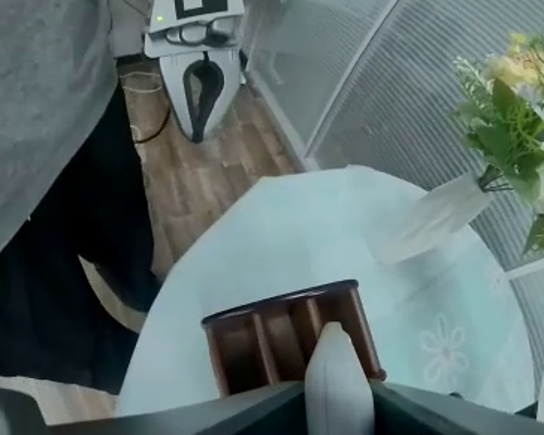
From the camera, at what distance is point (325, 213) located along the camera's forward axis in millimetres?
393

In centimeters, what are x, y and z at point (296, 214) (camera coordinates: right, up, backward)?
(4.0, 0.5, -37.8)

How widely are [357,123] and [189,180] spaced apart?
0.899 metres

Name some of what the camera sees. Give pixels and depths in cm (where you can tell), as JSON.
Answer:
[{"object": "container", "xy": [280, 332], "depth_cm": 19.7}, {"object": "remote", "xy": [337, 401]}]

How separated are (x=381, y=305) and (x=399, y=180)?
341 millimetres

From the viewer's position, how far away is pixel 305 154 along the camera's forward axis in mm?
1459

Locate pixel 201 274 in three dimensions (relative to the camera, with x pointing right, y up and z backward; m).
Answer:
(-0.095, -0.071, -0.297)

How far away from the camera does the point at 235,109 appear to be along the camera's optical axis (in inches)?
64.91

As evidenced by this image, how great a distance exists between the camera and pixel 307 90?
4.379ft

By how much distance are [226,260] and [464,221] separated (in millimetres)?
322

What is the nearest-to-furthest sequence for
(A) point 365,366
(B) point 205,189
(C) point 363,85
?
(A) point 365,366, (C) point 363,85, (B) point 205,189

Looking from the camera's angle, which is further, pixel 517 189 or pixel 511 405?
pixel 511 405

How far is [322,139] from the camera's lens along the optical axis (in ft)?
4.306

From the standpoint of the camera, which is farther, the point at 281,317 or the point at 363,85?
the point at 363,85

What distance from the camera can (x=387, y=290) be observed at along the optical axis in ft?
1.100

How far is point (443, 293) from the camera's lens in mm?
359

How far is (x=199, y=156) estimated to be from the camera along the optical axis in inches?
53.50

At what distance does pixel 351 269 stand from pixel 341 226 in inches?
3.23
